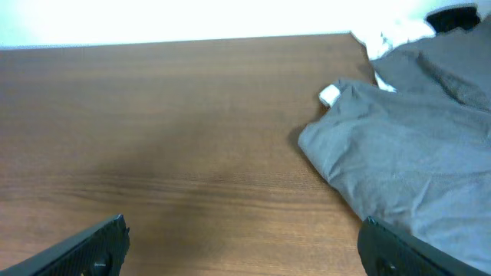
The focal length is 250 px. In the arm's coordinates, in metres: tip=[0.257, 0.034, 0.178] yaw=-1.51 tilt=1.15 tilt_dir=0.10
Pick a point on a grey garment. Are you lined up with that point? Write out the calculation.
Grey garment: pixel (396, 146)
Where the gripper would land if lowered vertically: below the picture
Gap right in the picture ≈ 0.161 m
Gap up in the picture ≈ 0.141 m
Picture right, in the arm's axes = (cos(yaw), sin(yaw)) = (cos(-1.51), sin(-1.51)) = (0.061, -0.998)
Picture up, in the arm's axes = (-sin(yaw), cos(yaw)) = (0.998, 0.061)
Move = gap right × picture right + gap up × picture up = 0.161 × (0.061, -0.998) + 0.141 × (0.998, 0.061) = (0.151, -0.152) m
Target = tip + move = (0.257, 0.034) + (0.151, -0.152) = (0.408, -0.118) m
Distance to move = √(0.151² + (-0.152)²) = 0.214 m
Lined up (within 0.02 m)? 0.214 ≥ 0.02, so no
